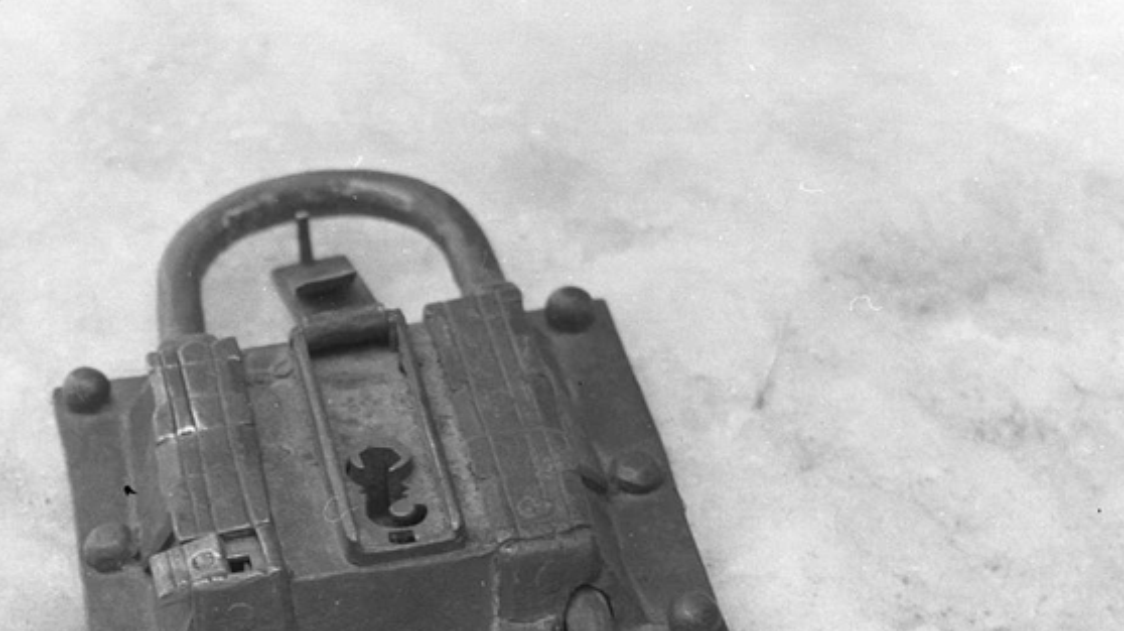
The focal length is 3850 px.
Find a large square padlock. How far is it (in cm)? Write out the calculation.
Location: (375, 492)
Opposite edges: (69, 484), (683, 513)
Apparent span = sqrt((683 - 69)^2 + (513 - 484)^2) = 615 px
Actual span: about 16.7 cm
Distance = focal length * actual span / apparent span = 3850 * 16.7 / 615 = 104.5 cm
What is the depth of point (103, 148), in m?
1.23
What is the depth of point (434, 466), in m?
1.04
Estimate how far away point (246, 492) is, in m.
1.03
